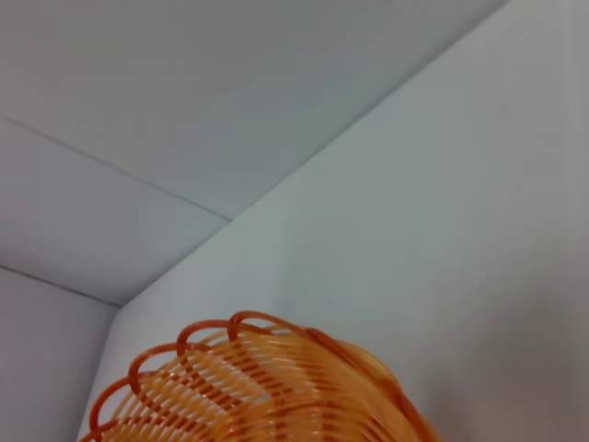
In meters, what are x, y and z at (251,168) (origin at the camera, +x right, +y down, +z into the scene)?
(-0.047, -0.052, 0.539)

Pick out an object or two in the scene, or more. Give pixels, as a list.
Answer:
- basket [249,386]

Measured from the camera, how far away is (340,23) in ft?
1.260

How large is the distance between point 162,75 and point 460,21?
0.758 feet

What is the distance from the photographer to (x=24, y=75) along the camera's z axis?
1.564 ft

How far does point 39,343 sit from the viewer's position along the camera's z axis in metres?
0.888

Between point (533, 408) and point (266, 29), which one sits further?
point (266, 29)

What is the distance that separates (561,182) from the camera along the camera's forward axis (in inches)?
10.28

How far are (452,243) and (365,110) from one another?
0.179 m

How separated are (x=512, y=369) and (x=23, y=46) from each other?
1.390ft

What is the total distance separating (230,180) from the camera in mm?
560

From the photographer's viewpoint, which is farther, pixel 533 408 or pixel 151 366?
pixel 151 366

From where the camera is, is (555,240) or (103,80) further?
(103,80)

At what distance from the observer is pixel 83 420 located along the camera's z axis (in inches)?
34.21

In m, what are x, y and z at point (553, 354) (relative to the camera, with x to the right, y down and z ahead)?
(0.103, 0.054, 0.230)

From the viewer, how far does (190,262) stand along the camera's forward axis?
27.55 inches

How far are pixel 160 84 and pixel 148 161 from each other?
11.6 cm

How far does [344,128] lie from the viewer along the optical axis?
1.547 feet
